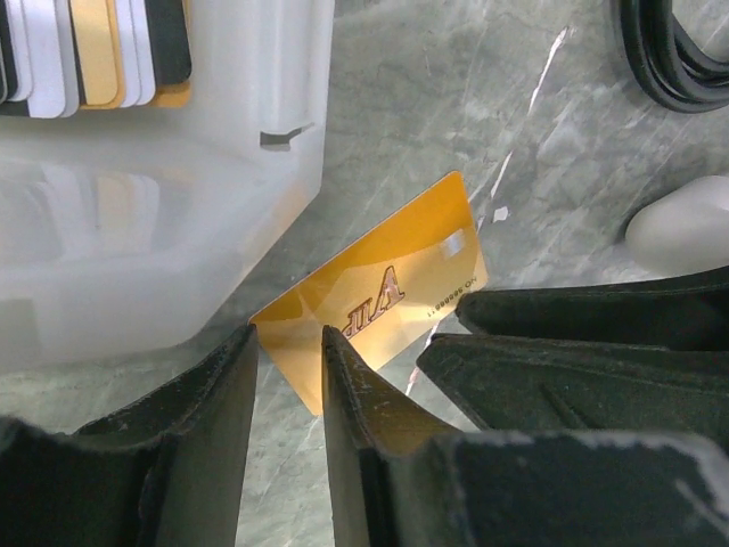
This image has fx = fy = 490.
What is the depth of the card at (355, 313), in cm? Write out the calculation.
Actual span ≈ 8.8 cm
Opposite edges: (279, 369), (474, 227)
Span in pixels = sqrt((474 - 279)^2 + (369 - 227)^2) = 241 px
Distance from the camera = focal length * actual span / span in pixels = 490 * 8.8 / 241 = 17.9 cm
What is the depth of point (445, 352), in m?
0.15
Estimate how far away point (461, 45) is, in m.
0.14
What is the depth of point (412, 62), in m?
0.14
